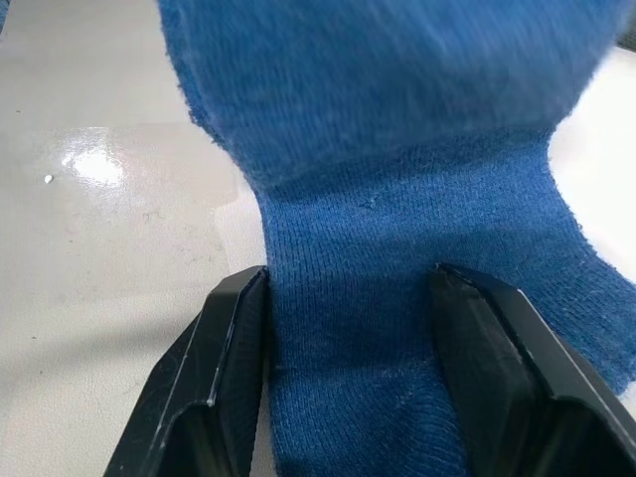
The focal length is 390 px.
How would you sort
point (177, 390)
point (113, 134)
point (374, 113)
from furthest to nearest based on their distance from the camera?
point (113, 134)
point (374, 113)
point (177, 390)

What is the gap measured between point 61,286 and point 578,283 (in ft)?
0.42

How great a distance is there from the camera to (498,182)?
104mm

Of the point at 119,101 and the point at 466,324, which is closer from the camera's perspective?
the point at 466,324

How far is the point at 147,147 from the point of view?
0.376 ft

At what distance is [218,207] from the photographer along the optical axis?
0.10m

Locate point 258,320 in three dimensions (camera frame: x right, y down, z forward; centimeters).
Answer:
(-1.2, 1.7, 8.4)

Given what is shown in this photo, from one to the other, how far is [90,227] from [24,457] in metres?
0.06

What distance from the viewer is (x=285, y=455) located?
7.9 centimetres

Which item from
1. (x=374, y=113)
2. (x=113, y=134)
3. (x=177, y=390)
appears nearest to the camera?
(x=177, y=390)

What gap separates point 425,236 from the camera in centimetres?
9.8

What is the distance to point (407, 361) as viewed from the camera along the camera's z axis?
91 millimetres

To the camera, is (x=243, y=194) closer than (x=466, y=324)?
No

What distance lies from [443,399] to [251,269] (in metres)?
0.05

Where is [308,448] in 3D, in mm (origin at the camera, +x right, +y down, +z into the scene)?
(-1, 43, 80)

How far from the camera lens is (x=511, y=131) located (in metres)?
0.11

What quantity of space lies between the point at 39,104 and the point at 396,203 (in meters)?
0.12

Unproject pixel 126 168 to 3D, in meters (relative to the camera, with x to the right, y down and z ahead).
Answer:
(-0.055, -0.021, 0.113)

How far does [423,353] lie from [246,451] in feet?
0.15

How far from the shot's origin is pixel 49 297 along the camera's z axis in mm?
95

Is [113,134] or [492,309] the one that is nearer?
[492,309]

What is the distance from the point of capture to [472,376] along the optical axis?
7.3cm

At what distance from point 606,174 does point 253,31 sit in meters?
0.11
